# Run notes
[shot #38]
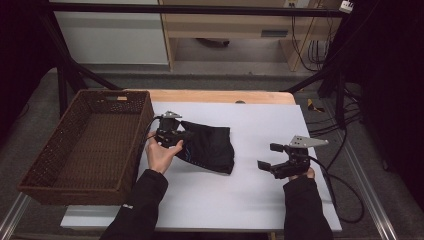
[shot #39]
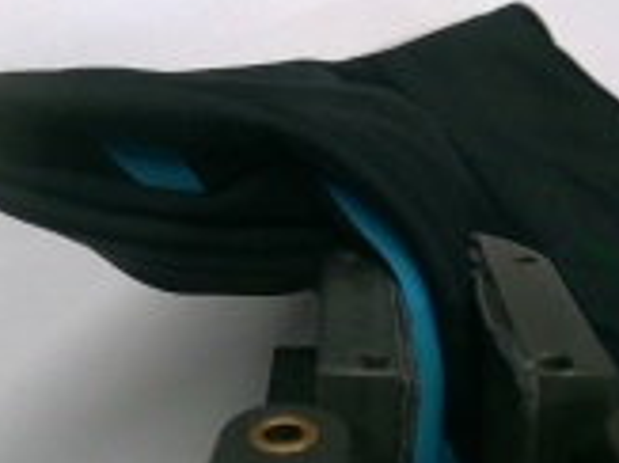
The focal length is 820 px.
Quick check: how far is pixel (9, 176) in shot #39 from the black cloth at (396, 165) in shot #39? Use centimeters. 5.0
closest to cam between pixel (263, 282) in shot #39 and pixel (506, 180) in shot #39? pixel (263, 282) in shot #39
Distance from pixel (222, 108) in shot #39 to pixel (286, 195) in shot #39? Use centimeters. 1.5
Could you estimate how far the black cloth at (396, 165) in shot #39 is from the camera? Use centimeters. 9.7
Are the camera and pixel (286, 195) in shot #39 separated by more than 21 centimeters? No
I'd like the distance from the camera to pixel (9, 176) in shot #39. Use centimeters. 10.8
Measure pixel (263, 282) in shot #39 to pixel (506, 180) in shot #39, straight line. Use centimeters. 12.0
